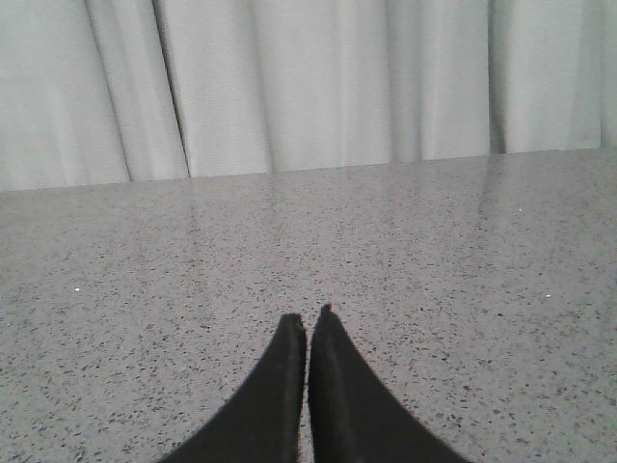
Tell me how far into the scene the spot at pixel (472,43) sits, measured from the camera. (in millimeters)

580 mm.

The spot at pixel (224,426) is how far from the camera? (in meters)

0.068 m.

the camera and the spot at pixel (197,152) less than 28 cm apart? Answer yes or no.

No.

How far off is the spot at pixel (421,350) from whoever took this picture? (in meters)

0.262 m.

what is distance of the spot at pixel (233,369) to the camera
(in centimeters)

25.6 cm.

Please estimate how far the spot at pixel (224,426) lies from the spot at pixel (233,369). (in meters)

0.197 m.

